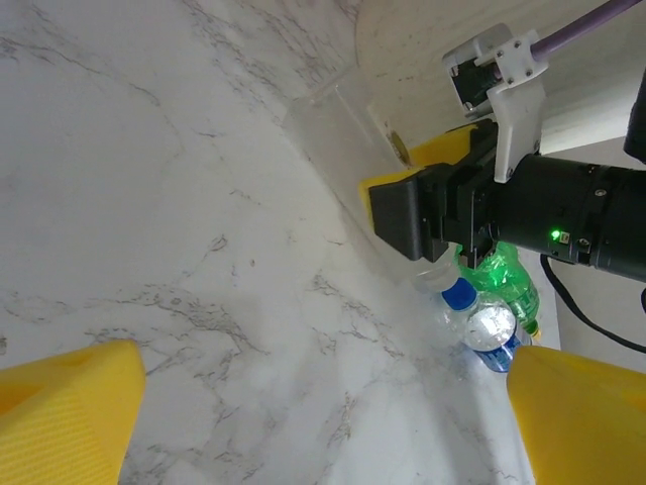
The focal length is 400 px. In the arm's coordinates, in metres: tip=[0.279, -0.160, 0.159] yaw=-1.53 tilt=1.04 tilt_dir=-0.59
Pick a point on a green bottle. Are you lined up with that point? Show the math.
Green bottle: at (510, 283)
Where the gripper would land if lowered straight down: (118, 350)
Gap right in the image ≈ 0.371 m
Gap up in the image ≈ 0.071 m
Image right, in the arm's axes = (cos(yaw), sin(yaw)) = (cos(-1.53), sin(-1.53)) = (0.041, -0.999)
Image up, in the arm's axes = (-sin(yaw), cos(yaw)) = (0.999, 0.041)
Move = gap right × image right + gap up × image up = 0.371 × (0.041, -0.999) + 0.071 × (0.999, 0.041) = (0.086, -0.368) m
Goal = tip + move = (0.279, -0.160) + (0.086, -0.368) = (0.365, -0.528) m
Distance to move = √(0.086² + (-0.368)²) = 0.378 m
Lined up (within 0.02 m)? 0.378 ≥ 0.02, so no
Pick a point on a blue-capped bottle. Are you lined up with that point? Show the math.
Blue-capped bottle: at (490, 327)
Where the gripper would land if lowered straight down: (118, 350)
Gap right in the image ≈ 0.346 m
Gap up in the image ≈ 0.023 m
Image right, in the arm's axes = (cos(yaw), sin(yaw)) = (cos(-1.53), sin(-1.53)) = (0.041, -0.999)
Image up, in the arm's axes = (-sin(yaw), cos(yaw)) = (0.999, 0.041)
Move = gap right × image right + gap up × image up = 0.346 × (0.041, -0.999) + 0.023 × (0.999, 0.041) = (0.037, -0.345) m
Goal = tip + move = (0.279, -0.160) + (0.037, -0.345) = (0.316, -0.505) m
Distance to move = √(0.037² + (-0.345)²) = 0.347 m
Lined up (within 0.02 m)? 0.347 ≥ 0.02, so no
